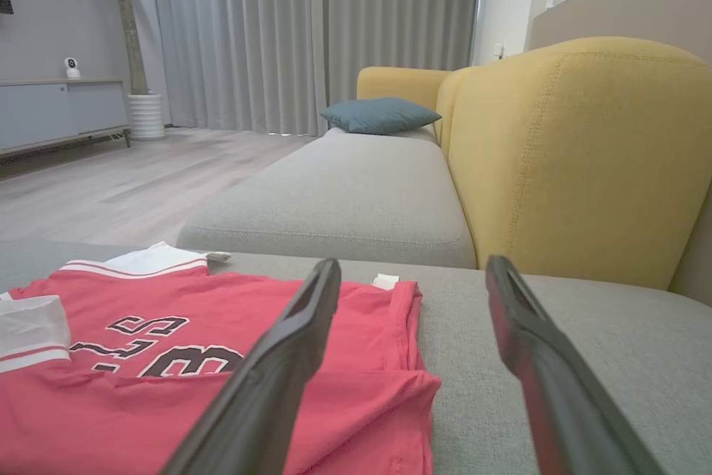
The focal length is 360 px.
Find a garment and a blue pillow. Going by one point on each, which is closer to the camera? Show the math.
Garment: at (89, 358), depth: about 27.4 cm
Blue pillow: at (376, 115), depth: about 169.3 cm
Compare the depths: 27.4 < 169.3
Closer: garment
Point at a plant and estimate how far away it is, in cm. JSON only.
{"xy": [138, 76], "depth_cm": 291.1}
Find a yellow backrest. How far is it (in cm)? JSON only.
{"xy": [588, 117], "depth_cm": 49.8}
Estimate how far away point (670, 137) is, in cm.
50.0
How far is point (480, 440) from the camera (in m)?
0.238
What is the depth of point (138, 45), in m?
2.874
